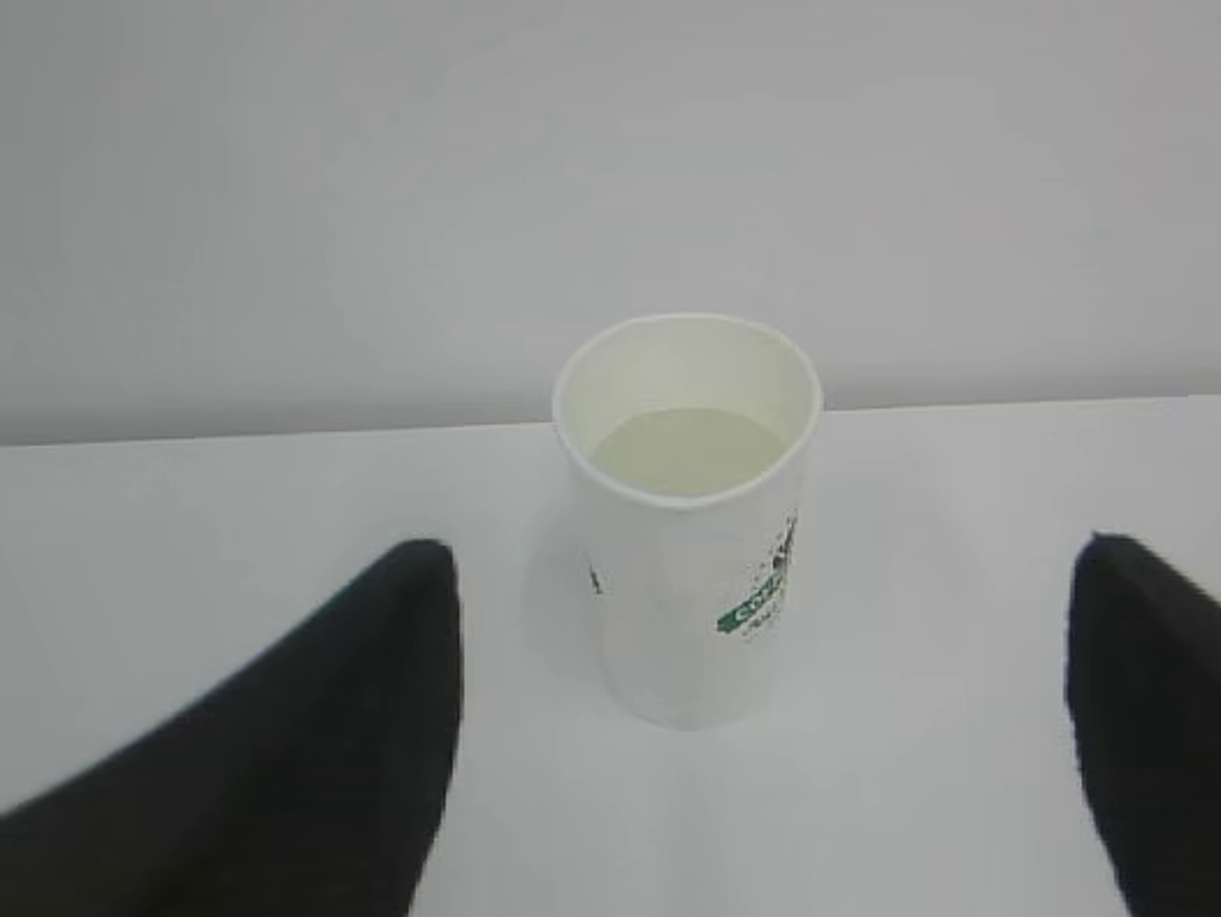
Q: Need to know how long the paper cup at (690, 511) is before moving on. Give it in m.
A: about 0.132 meters
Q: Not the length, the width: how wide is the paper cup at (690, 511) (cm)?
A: about 6.8 centimeters
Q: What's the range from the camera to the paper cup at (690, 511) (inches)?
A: about 11.8 inches
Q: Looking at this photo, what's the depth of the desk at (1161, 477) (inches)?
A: about 19.1 inches
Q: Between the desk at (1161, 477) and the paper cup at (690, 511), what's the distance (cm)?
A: about 26.7 centimeters
